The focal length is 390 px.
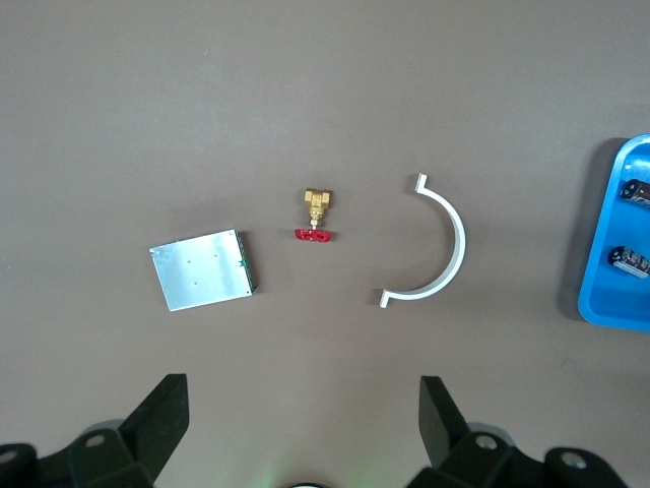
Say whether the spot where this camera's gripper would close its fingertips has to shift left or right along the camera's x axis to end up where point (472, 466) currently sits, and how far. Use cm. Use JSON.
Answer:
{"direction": "right", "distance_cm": 4.5}

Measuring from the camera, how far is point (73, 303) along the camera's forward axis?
0.63 metres

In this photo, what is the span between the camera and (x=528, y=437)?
0.63 metres

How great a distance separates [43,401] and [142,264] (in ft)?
1.02

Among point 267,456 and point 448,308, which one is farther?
point 267,456

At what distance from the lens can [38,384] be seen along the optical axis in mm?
659

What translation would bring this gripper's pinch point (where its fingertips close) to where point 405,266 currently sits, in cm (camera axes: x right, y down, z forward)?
(12.5, -3.5, 42.1)

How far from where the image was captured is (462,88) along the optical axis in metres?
0.53

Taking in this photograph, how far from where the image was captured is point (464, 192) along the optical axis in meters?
0.56

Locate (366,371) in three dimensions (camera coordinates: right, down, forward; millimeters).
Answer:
(60, 195, 622)

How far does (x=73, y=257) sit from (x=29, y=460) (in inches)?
23.92

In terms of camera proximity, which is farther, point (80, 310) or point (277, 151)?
point (80, 310)

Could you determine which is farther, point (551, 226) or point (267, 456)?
point (267, 456)

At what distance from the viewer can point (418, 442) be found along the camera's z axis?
642 millimetres

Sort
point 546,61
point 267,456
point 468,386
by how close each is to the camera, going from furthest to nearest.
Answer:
point 267,456 > point 468,386 > point 546,61

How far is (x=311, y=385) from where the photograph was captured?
2.075 feet

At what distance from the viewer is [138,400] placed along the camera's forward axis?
65.5 centimetres

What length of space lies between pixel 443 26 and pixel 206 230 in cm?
43.5

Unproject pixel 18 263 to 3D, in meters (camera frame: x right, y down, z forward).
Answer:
(-0.490, 0.024, 0.618)

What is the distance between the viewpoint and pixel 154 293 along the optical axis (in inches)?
24.25

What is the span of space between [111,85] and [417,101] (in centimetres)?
43.4

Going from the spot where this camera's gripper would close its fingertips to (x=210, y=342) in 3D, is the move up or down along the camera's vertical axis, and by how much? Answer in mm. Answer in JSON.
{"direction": "down", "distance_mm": 87}

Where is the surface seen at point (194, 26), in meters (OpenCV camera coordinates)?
(-0.184, -0.304, 0.535)

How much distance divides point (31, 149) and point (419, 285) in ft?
2.01

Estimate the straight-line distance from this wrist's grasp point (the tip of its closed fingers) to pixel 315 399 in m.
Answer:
0.51

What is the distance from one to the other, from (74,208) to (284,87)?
1.209 feet

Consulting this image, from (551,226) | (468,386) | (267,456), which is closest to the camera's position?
(551,226)
